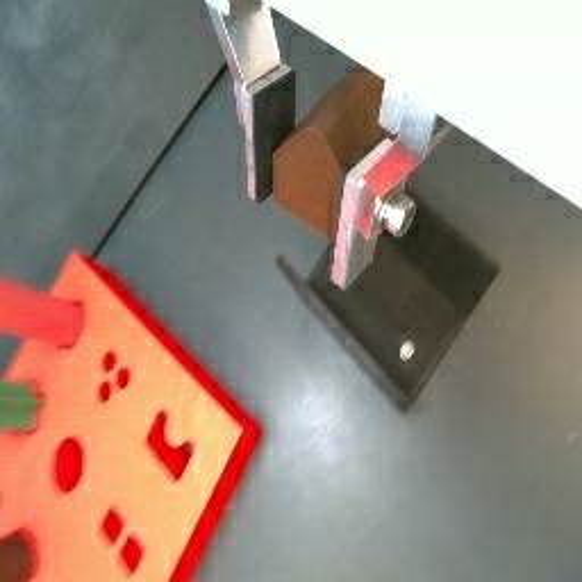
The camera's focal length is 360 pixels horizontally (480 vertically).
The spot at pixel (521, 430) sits 26.1 centimeters from the camera.
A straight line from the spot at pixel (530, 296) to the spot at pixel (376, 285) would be 11.8 centimeters long.
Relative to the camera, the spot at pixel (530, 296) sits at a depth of 27.6 centimeters.
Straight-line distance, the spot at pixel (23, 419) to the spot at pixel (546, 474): 42.7 centimeters.
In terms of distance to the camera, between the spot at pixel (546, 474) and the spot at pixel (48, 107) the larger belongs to the spot at pixel (48, 107).
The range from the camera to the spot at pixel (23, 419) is 31.7 centimeters.
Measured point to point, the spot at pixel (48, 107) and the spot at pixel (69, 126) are 2.1 centimeters apart.
